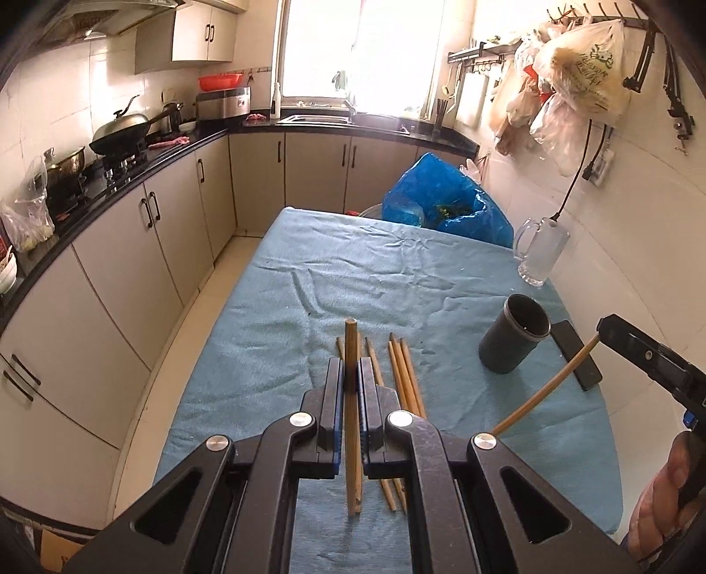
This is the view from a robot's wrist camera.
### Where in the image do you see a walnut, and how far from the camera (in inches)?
not in frame

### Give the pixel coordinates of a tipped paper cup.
no tipped paper cup in view

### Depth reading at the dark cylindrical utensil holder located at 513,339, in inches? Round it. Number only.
12

